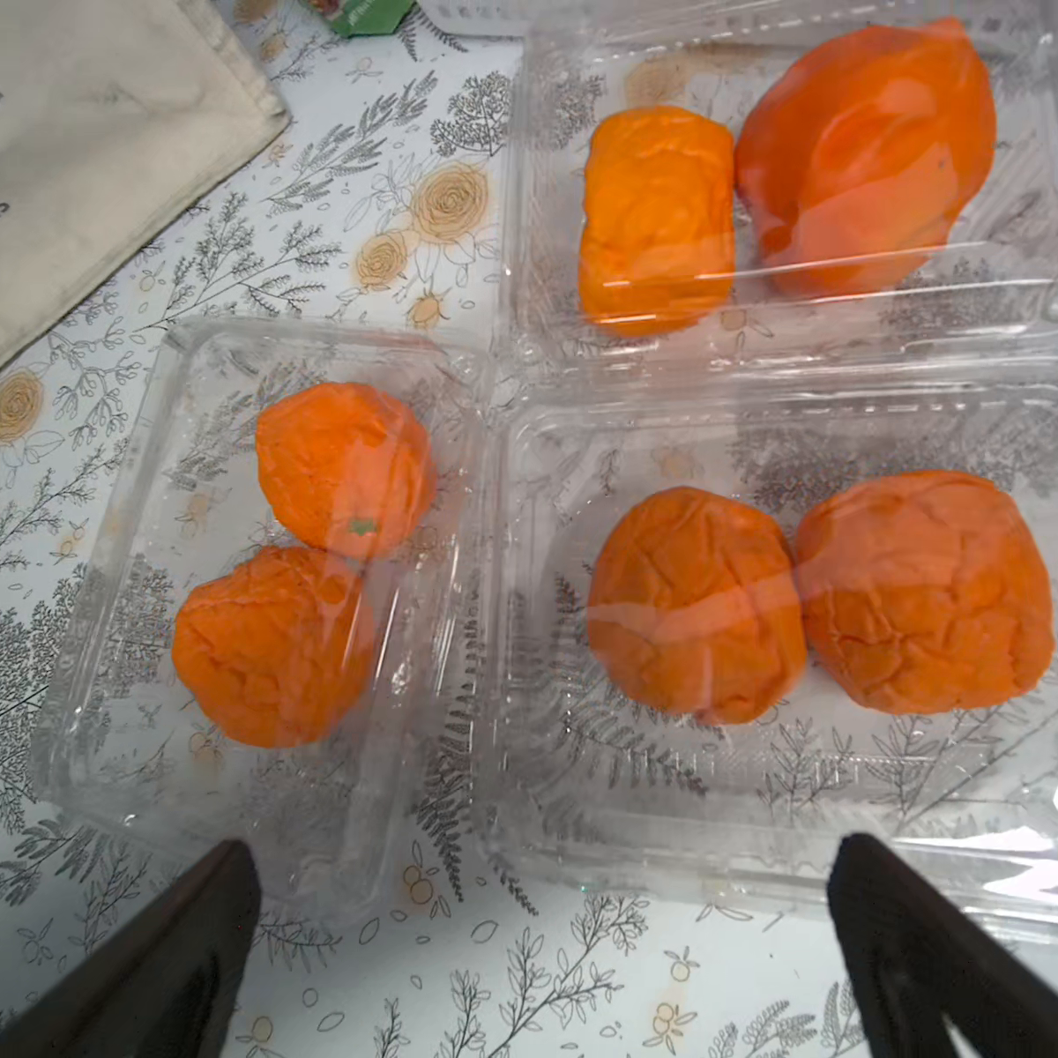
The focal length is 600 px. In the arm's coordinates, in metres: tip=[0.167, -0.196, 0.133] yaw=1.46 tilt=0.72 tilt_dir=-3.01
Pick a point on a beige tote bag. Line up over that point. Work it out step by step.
Beige tote bag: at (95, 138)
Going straight down, the gripper lands at: (608, 757)
Gap right in the picture ~ -0.231 m
Gap up in the picture ~ 0.259 m
Picture right, in the arm's axes = (cos(yaw), sin(yaw)) = (cos(1.46), sin(1.46)) = (0.111, 0.994)
Picture up, in the arm's axes = (-sin(yaw), cos(yaw)) = (-0.994, 0.111)
Move = gap right * picture right + gap up * picture up = -0.231 * (0.111, 0.994) + 0.259 * (-0.994, 0.111) = (-0.283, -0.201) m
New position = tip + move = (0.167, -0.196) + (-0.283, -0.201) = (-0.116, -0.397) m
Distance to move = sqrt((-0.283)**2 + (-0.201)**2) = 0.347 m
Lined up to begin with (within 0.02 m)? 0.347 >= 0.02, so no
